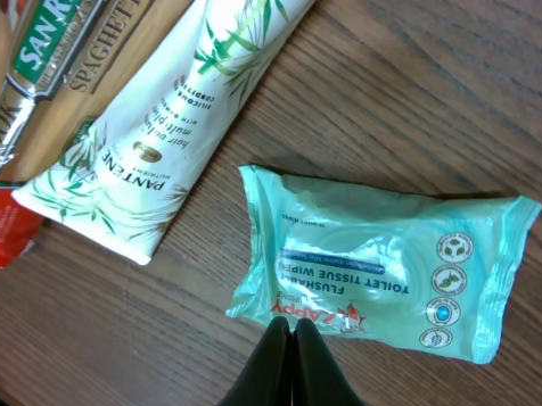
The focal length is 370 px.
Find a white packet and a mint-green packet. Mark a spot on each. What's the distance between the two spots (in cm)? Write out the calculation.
White packet: pixel (115, 187), depth ≈ 16.6 cm
Mint-green packet: pixel (383, 263), depth ≈ 16.3 cm
Gap across the image ≈ 12.5 cm
Depth gap = 16.6 − 16.3 = 0.3 cm
Total distance = √(gap across the image² + depth gap²) = √(12.5² + 0.3²) = 12.5 cm
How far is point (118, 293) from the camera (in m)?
0.234
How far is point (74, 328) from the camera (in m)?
0.251
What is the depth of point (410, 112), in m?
0.167
